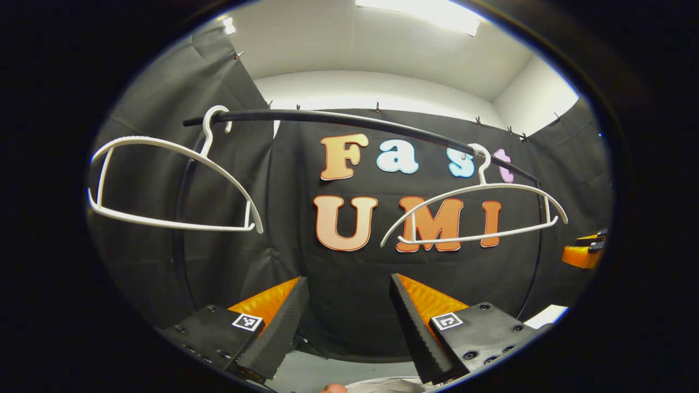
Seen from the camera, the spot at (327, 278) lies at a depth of 796 mm.
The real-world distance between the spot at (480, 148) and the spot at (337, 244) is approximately 742 mm.
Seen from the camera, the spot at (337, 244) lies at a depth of 820 mm.
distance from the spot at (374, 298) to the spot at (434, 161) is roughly 906 mm
